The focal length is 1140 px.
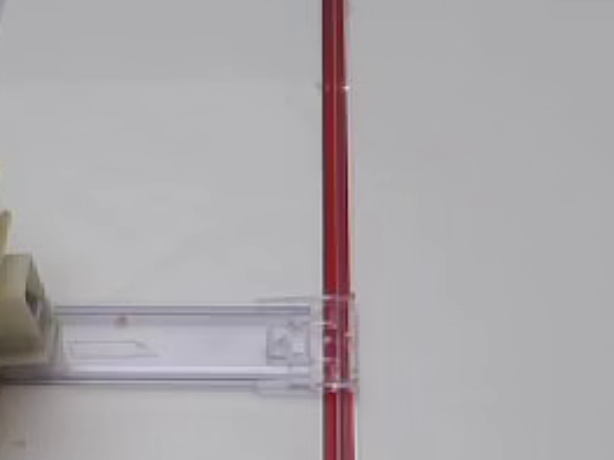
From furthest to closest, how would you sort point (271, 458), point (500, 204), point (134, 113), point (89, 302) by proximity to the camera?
point (134, 113) > point (500, 204) > point (89, 302) > point (271, 458)

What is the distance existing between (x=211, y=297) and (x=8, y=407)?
0.085 meters

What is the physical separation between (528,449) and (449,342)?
49 mm

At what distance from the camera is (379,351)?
41.2cm

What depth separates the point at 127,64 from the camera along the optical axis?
512 millimetres

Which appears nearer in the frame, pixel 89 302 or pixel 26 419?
pixel 26 419

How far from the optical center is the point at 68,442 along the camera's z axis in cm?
38.6

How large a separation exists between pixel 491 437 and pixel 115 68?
0.239 meters

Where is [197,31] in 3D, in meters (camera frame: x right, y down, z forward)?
(-0.051, -0.091, 0.527)

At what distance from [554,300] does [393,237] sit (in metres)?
0.065

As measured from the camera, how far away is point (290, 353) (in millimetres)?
411

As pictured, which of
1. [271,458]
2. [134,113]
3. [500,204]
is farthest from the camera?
[134,113]

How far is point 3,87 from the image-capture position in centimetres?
50.3

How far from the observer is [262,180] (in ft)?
1.530

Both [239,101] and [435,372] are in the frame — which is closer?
[435,372]

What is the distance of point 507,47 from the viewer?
1.697ft

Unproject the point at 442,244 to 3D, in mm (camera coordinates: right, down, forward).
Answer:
(52, 6, 445)

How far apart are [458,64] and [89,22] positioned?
0.559ft

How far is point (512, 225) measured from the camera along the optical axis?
17.75 inches

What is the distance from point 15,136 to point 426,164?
0.174m

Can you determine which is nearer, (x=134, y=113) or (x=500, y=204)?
(x=500, y=204)

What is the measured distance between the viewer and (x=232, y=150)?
0.477 metres

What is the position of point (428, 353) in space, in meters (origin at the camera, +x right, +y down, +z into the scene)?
(0.043, 0.045, 0.412)
